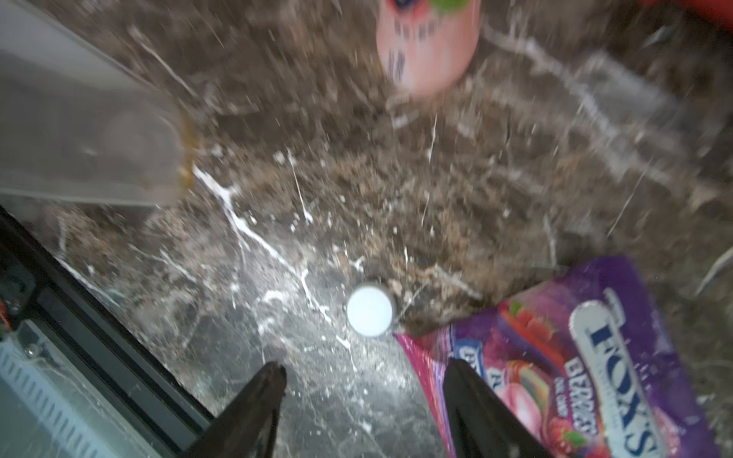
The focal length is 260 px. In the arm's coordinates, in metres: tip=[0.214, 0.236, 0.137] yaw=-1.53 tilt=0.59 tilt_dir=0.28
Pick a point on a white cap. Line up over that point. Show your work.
White cap: pixel (370, 306)
Going straight down, the gripper lands at: (388, 313)
Error right in the picture ~ -0.015 m
Error up in the picture ~ 0.005 m
Picture right, in the arm's axes = (cos(yaw), sin(yaw)) = (cos(-1.53), sin(-1.53)) = (0.041, -0.999)
Picture up, in the arm's axes = (-sin(yaw), cos(yaw)) = (0.999, 0.041)
Move = error right * picture right + error up * picture up = -0.015 * (0.041, -0.999) + 0.005 * (0.999, 0.041) = (0.004, 0.015) m
Target = tip + move = (0.214, 0.236) + (0.004, 0.015) = (0.218, 0.251) m
Distance to move = sqrt(0.004**2 + 0.015**2) = 0.016 m
Lined up already (within 0.02 m)? 0.016 < 0.02, so yes
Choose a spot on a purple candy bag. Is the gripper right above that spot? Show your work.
Purple candy bag: pixel (571, 350)
Going straight down, the gripper lands at: (388, 313)
Error right in the picture ~ 0.113 m
Error up in the picture ~ -0.011 m
Picture right, in the arm's axes = (cos(yaw), sin(yaw)) = (cos(-1.53), sin(-1.53)) = (0.041, -0.999)
Picture up, in the arm's axes = (-sin(yaw), cos(yaw)) = (0.999, 0.041)
Move = error right * picture right + error up * picture up = 0.113 * (0.041, -0.999) + (-0.011) * (0.999, 0.041) = (-0.006, -0.113) m
Target = tip + move = (0.214, 0.236) + (-0.006, -0.113) = (0.208, 0.123) m
Distance to move = sqrt((-0.006)**2 + (-0.113)**2) = 0.113 m
Lined up (within 0.02 m)? 0.113 >= 0.02, so no
